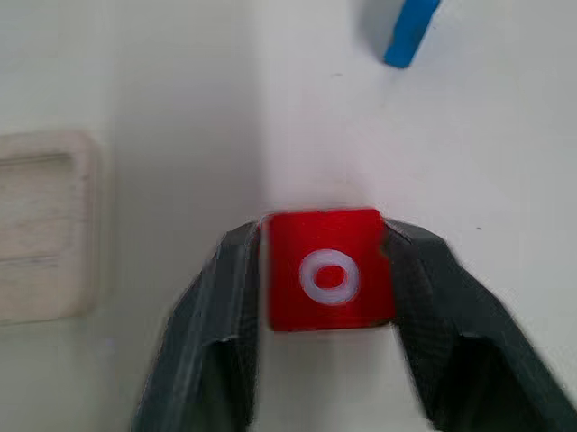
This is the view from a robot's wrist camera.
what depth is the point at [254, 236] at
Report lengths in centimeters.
9.7 cm

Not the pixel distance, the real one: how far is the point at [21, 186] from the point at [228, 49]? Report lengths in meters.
0.082 m

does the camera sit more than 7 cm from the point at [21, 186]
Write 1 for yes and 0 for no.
1

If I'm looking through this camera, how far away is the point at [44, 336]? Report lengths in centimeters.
9.9 cm

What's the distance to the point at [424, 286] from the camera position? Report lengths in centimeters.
7.0 cm

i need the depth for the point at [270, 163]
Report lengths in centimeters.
11.5 cm

